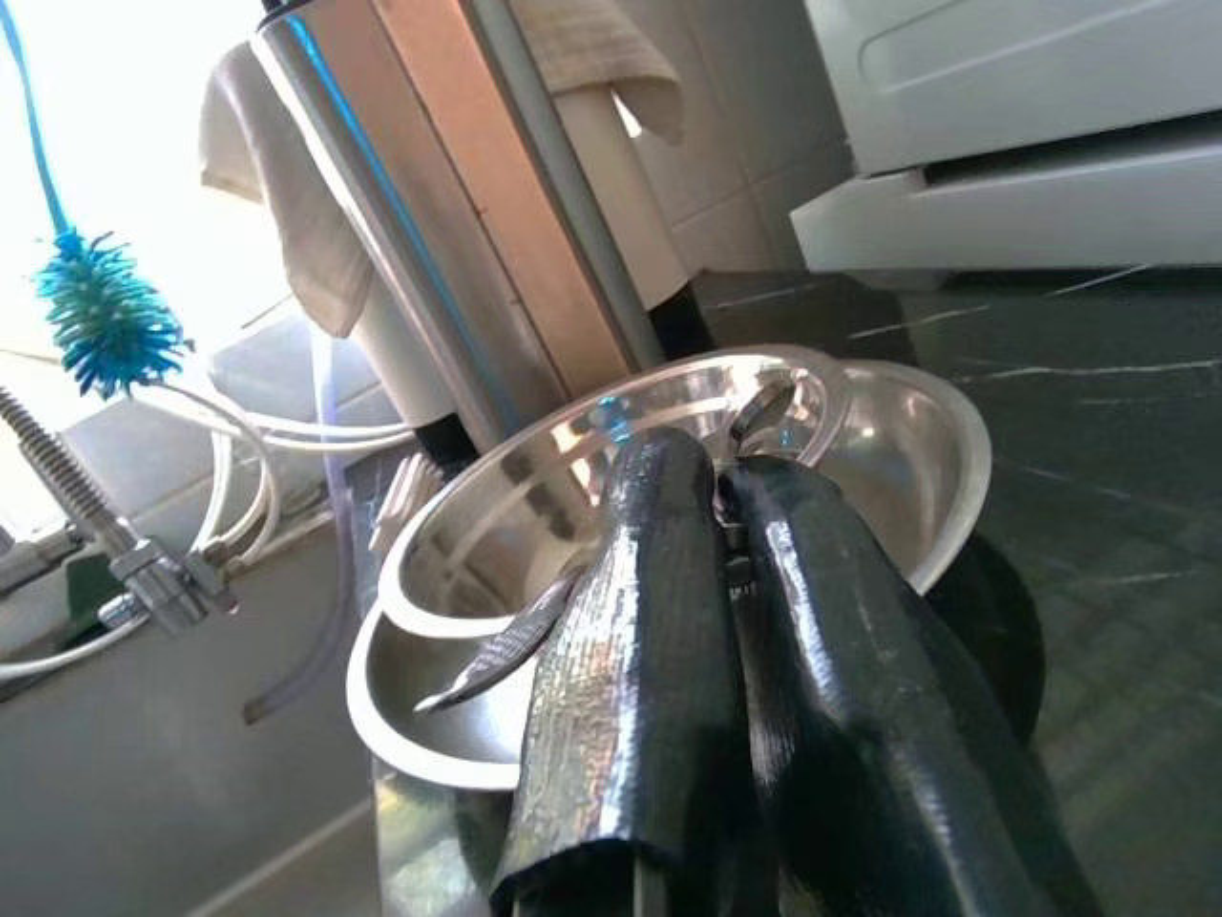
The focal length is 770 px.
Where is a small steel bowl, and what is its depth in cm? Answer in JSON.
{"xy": [516, 520], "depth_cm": 27.2}
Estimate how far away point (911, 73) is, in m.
0.431
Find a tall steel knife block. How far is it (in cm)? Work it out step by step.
Location: (417, 100)
Endpoints: (361, 239), (565, 136)
Apparent span = sqrt((565 - 361)**2 + (239 - 136)**2) = 229 px
Real span ~ 10.7 cm
Distance = focal length * real span / apparent span = 770 * 10.7 / 229 = 36.0 cm
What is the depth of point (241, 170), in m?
0.434
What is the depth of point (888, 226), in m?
0.505
